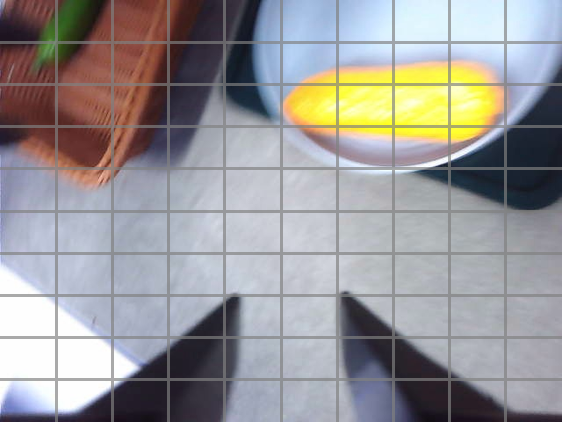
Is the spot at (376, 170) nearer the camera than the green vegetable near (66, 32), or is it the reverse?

the spot at (376, 170)

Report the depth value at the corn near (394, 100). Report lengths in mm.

243 mm

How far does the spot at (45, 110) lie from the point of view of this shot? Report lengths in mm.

410 mm

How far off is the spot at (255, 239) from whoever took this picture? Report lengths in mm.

327 mm

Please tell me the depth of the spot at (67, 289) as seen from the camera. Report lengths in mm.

406 mm

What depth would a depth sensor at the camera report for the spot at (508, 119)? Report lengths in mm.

239 mm

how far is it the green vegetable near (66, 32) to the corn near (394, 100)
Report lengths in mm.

318 mm

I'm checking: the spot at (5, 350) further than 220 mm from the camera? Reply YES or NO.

YES

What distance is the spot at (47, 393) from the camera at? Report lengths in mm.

411 mm

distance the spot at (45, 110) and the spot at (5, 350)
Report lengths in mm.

268 mm

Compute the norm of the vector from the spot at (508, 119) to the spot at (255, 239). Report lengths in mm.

198 mm

